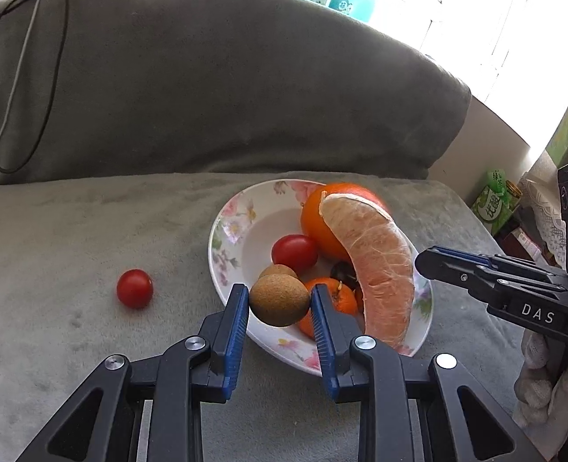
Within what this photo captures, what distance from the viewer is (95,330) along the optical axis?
132 millimetres

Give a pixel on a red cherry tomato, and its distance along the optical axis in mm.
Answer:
(294, 252), 191 mm

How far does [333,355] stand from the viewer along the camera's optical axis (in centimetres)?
7.7

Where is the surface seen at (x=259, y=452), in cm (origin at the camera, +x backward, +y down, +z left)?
(-11.3, 12.3, 1.3)

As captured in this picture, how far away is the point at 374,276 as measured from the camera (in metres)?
0.165

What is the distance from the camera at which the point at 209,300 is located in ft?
0.576

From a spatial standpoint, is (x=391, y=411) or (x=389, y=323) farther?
(x=389, y=323)

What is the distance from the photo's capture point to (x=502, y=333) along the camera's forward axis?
0.217 metres

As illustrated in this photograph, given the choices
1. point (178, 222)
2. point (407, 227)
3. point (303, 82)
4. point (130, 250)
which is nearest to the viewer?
point (130, 250)

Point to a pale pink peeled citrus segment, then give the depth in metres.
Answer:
(378, 264), 0.163 metres

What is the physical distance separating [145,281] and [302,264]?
10.8cm

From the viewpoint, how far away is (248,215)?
8.32 inches

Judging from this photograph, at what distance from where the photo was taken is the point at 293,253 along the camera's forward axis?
7.52 inches

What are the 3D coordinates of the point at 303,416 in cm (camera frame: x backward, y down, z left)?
(-13.5, 11.1, -1.2)

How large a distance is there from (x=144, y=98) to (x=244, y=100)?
0.100 m

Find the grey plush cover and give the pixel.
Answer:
(43, 246)

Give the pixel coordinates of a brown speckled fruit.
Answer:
[280,299]

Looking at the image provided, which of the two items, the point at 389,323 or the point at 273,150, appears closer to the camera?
the point at 389,323

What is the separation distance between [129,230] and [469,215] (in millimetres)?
484

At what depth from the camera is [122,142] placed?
0.228 meters

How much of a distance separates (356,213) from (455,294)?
178 mm
